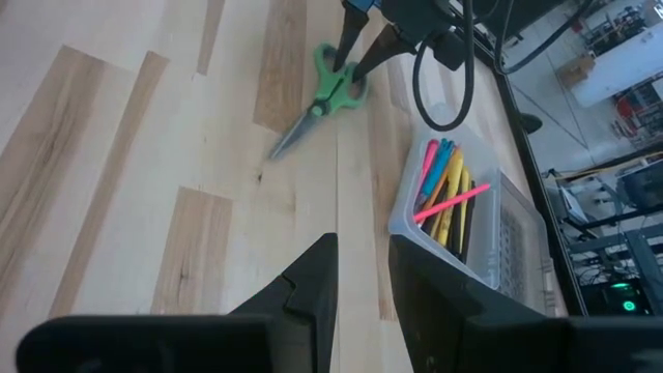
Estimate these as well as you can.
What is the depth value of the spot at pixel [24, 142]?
Roughly 18.2 centimeters from the viewpoint.
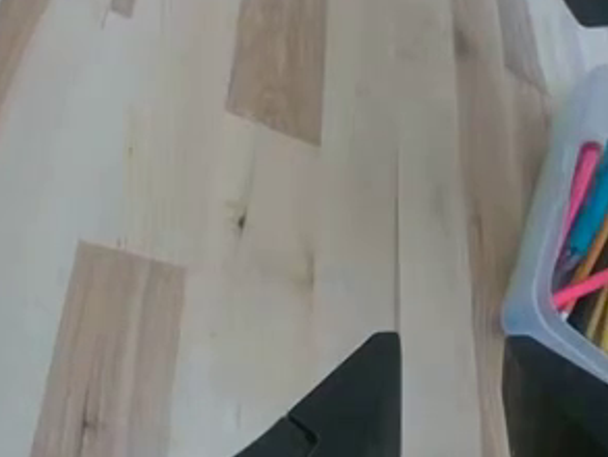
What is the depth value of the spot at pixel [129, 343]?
Roughly 22.9 centimeters from the viewpoint.
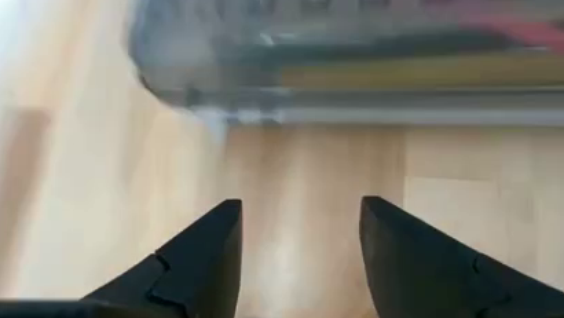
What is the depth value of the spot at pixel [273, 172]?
Roughly 18.7 centimeters from the viewpoint.
